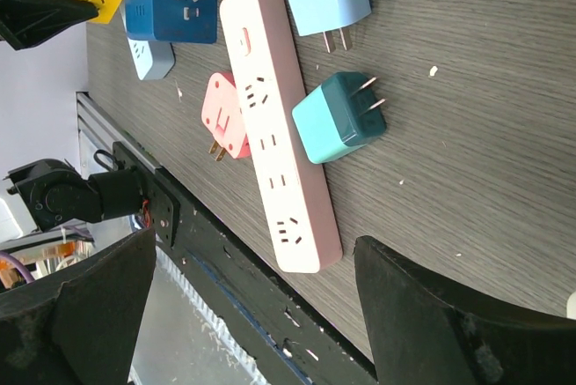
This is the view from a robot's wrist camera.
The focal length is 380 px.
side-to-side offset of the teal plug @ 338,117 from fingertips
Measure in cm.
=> right: 4.6 cm
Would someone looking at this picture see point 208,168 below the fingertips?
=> no
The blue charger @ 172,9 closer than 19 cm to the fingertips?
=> no
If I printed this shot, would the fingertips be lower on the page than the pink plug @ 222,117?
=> yes
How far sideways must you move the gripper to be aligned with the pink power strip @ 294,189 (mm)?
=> right: 24 mm
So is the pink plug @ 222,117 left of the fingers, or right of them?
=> left
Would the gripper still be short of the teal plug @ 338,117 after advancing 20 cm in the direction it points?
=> no
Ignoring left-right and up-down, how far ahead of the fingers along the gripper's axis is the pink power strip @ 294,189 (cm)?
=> ~8.2 cm
